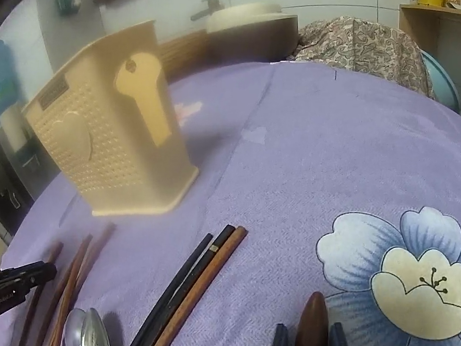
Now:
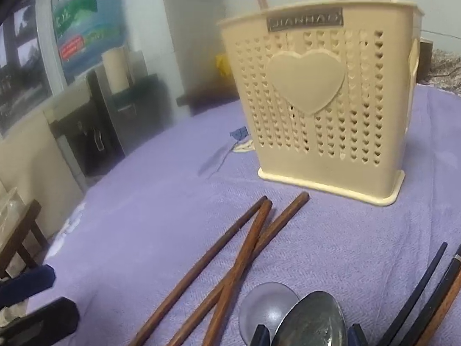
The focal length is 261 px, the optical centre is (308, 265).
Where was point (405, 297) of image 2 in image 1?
[160, 300]
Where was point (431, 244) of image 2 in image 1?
[197, 239]
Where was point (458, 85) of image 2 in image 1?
[325, 51]
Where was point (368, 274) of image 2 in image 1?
[137, 285]
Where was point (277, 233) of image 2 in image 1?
[93, 264]
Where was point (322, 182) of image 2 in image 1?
[126, 207]
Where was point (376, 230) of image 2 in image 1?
[153, 240]
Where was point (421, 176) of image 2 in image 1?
[215, 166]
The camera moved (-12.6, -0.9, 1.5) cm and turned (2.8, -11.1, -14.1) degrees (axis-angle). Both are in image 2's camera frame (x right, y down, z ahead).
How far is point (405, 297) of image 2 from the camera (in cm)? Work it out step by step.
Same point in image 1: (160, 300)
Lens distortion: too large to triangulate
Estimated depth ≈ 14.7 cm
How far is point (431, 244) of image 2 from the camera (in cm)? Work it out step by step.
Same point in image 1: (197, 239)
Lens distortion: too large to triangulate
Estimated depth ≈ 16.9 cm
